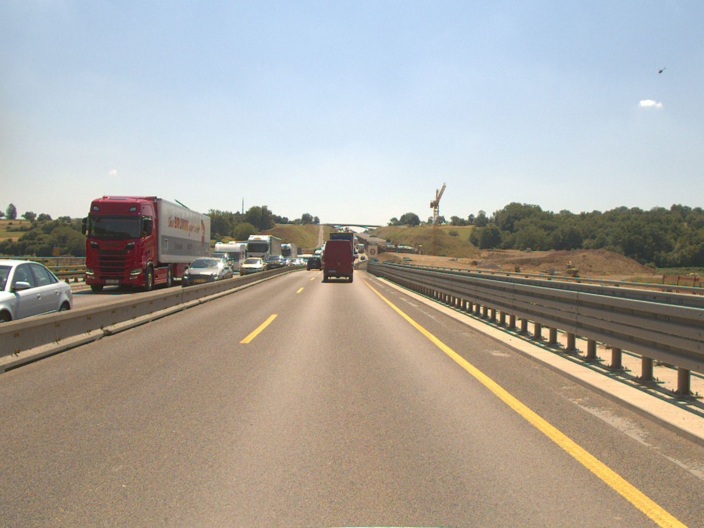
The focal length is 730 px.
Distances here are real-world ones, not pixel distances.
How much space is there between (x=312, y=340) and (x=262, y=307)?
9.44 metres

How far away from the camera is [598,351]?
39.7ft

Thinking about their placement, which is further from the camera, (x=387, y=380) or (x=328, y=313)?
(x=328, y=313)

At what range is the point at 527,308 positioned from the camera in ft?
47.1

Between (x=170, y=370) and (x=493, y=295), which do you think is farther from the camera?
(x=493, y=295)

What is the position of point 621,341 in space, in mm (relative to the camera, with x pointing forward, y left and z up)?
(9467, -3518, -965)

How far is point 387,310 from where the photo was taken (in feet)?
72.8

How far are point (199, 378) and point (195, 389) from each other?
0.89m

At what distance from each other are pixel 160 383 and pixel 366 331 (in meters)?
7.29

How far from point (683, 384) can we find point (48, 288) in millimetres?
10768

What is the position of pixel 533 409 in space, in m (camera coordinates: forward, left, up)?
(7.68, -1.92, -1.46)

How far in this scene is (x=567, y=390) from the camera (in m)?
8.92

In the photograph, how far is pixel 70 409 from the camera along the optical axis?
740cm

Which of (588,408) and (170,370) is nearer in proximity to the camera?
(588,408)

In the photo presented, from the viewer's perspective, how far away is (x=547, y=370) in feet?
34.8

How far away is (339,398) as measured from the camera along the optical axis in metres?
8.10

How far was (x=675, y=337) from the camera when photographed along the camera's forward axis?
26.3 ft

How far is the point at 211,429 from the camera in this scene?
6647 mm

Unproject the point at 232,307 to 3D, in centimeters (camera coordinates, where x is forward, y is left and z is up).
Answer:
(2299, 376, -130)

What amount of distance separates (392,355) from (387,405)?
3.99 m

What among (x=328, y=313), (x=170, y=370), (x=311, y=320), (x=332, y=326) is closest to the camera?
(x=170, y=370)

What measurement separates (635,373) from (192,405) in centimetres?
590

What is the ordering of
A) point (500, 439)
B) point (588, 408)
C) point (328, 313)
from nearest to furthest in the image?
point (500, 439)
point (588, 408)
point (328, 313)
